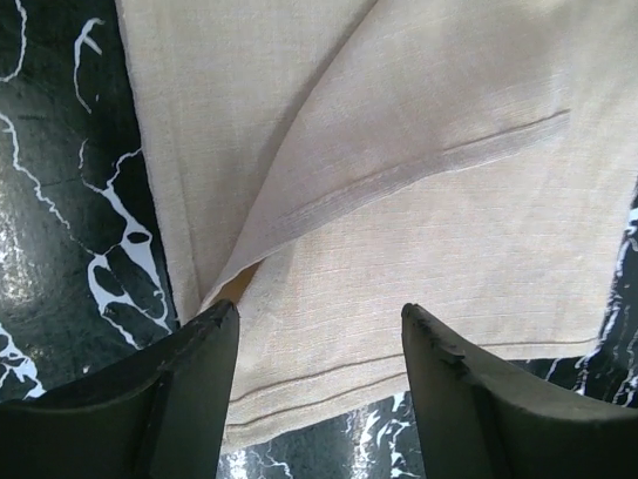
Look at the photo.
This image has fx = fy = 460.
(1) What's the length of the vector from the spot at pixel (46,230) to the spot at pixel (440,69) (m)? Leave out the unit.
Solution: 0.154
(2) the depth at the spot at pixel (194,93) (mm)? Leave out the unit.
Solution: 158
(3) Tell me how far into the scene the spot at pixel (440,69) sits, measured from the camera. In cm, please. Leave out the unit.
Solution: 17.7
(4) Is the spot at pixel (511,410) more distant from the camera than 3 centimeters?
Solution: yep
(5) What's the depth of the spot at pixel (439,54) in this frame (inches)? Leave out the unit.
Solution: 7.0
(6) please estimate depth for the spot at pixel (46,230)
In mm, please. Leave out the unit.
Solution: 155
